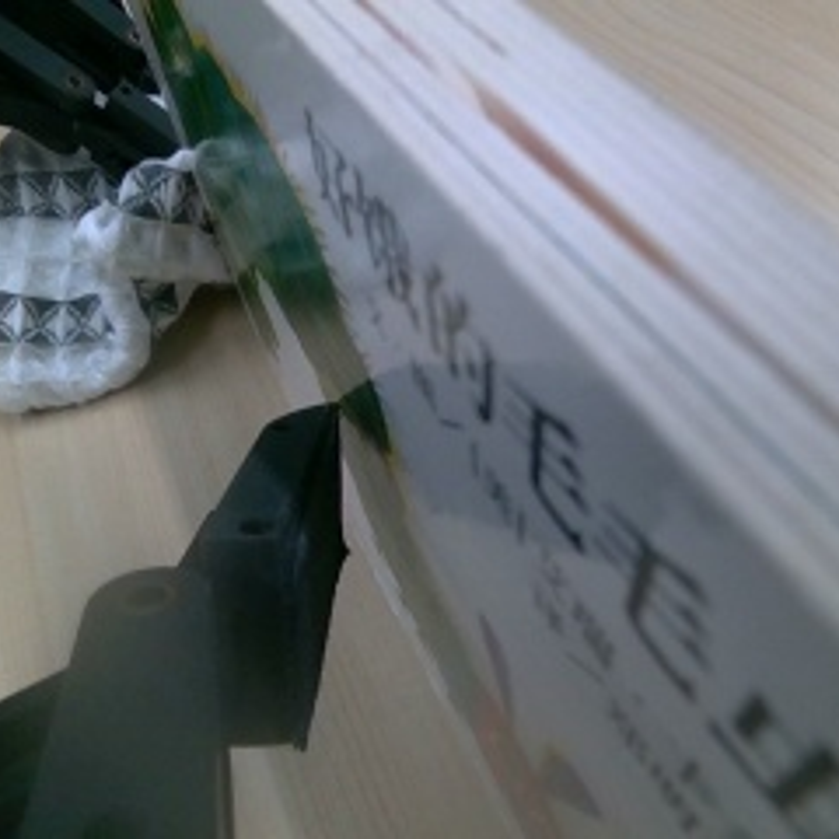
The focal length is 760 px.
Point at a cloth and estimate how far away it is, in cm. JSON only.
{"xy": [92, 253], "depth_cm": 18.3}
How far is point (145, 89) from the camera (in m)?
0.207
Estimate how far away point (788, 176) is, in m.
0.229
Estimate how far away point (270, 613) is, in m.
0.077
